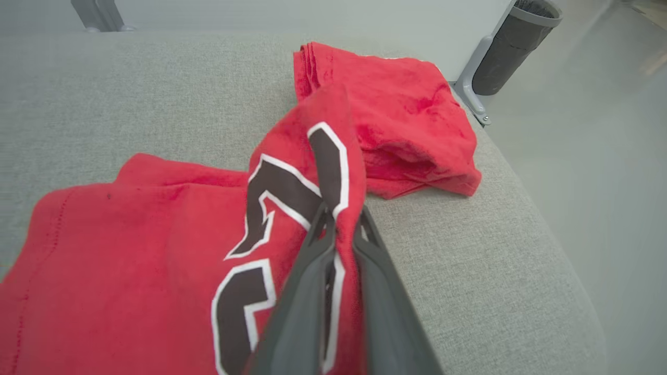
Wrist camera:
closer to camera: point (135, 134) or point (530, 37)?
Point (135, 134).
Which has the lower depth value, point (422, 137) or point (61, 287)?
Point (61, 287).
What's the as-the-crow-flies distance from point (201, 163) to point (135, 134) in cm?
Roughly 6.2 cm.
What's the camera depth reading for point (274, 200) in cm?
Roughly 11.2 cm.
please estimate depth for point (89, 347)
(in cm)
Roughly 11.2 cm.
